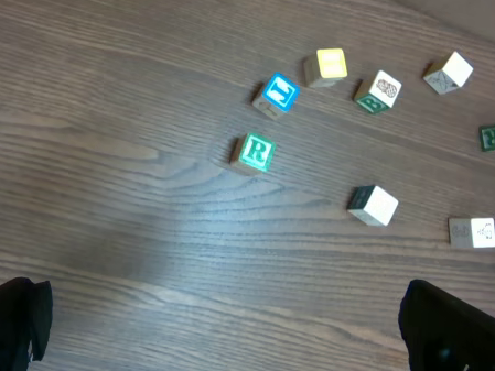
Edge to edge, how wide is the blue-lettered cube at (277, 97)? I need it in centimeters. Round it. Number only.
3

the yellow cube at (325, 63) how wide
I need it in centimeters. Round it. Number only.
4

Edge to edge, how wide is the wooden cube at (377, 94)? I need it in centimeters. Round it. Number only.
4

